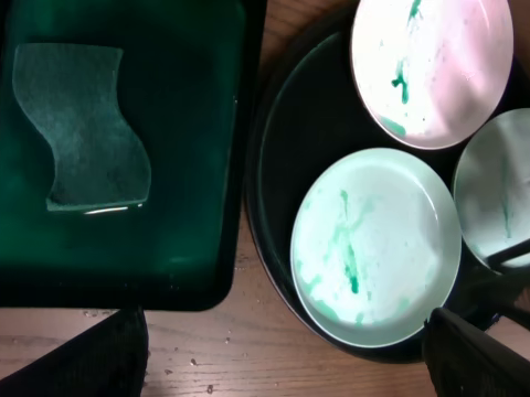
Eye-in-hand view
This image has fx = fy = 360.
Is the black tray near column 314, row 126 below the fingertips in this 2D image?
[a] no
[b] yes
a
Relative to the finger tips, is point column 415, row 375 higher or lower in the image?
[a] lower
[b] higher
a
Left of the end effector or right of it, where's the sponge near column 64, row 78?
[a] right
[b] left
b
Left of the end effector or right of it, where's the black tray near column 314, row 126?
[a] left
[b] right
b
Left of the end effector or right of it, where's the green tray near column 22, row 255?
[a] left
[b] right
a
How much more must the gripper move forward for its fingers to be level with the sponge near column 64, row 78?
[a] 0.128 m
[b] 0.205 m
b
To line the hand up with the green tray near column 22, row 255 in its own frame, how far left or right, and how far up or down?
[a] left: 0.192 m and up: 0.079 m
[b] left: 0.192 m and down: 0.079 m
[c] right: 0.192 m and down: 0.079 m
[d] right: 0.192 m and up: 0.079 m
b
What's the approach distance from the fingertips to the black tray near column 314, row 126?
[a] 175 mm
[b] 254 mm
b
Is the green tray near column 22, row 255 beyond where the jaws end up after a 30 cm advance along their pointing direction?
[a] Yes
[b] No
b
